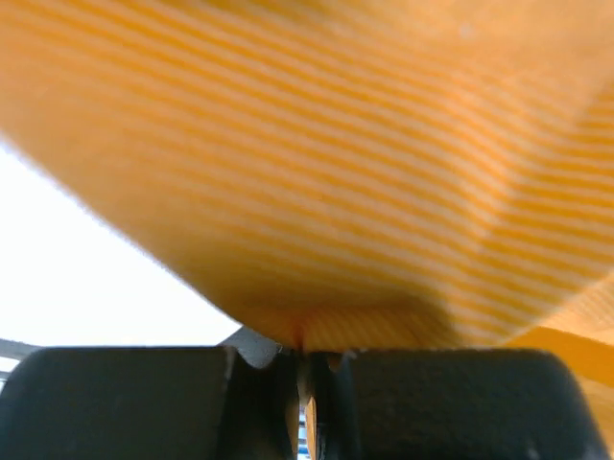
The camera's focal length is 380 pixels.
The distance from the camera to the spot at (347, 158) is 8.8 centimeters.
The distance from the camera to the spot at (44, 333) is 17.1 centimeters.
The distance from the camera to the spot at (270, 237) is 9.1 centimeters.
The distance from the camera to the spot at (245, 404) is 4.4 centimeters.
The distance from the camera to the spot at (389, 136) is 8.9 centimeters.
The distance from the camera to the spot at (382, 238) is 9.2 centimeters.
In camera coordinates, the spot at (35, 286) has a depth of 15.0 centimeters.
Between the spot at (389, 136) and the spot at (270, 237), the distance is 3.7 centimeters.
